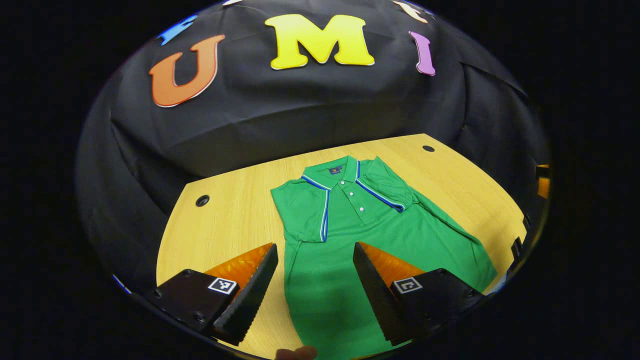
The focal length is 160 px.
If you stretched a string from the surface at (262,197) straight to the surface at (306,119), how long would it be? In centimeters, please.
roughly 30.8 cm
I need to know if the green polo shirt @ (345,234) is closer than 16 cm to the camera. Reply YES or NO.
NO
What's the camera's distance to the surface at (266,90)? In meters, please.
roughly 0.377 m
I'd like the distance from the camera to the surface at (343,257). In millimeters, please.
roughly 243 mm
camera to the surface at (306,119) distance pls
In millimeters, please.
roughly 477 mm
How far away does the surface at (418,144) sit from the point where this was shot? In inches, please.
roughly 21.4 in
